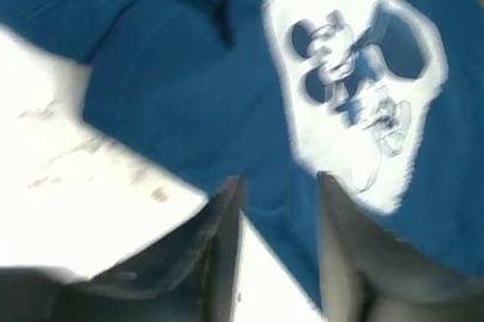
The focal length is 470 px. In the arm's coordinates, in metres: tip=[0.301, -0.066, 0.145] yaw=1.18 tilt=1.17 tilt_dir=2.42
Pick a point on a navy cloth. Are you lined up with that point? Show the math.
Navy cloth: at (273, 12)
Where the gripper would land, going straight down: (129, 198)
Gap right in the picture ≈ 0.090 m
Gap up in the picture ≈ 0.127 m
Picture right, in the arm's axes = (cos(yaw), sin(yaw)) = (cos(1.18), sin(1.18)) = (0.381, 0.925)
Picture up, in the arm's axes = (-sin(yaw), cos(yaw)) = (-0.925, 0.381)
Move = gap right × picture right + gap up × picture up = 0.090 × (0.381, 0.925) + 0.127 × (-0.925, 0.381) = (-0.083, 0.132) m
New position = tip + move = (0.301, -0.066) + (-0.083, 0.132) = (0.218, 0.066) m
Distance to move = √((-0.083)² + 0.132²) = 0.156 m
Lined up (within 0.02 m)? 0.156 ≥ 0.02, so no
